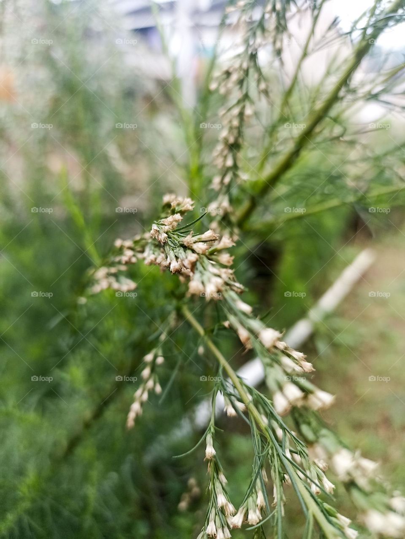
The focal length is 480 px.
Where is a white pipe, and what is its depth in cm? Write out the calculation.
Location: (290, 337)
Opposite edges: (151, 452), (374, 256)
Apparent size = √((374 − 151)² + (452 − 256)²) = 297 px
Real size ≈ 38.0 cm
Distance from the camera = focal length × real size ÷ apparent size = 480 × 38.0 ÷ 297 = 61.4 cm
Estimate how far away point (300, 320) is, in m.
0.627
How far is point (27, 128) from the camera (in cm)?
53.1
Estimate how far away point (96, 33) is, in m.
0.554
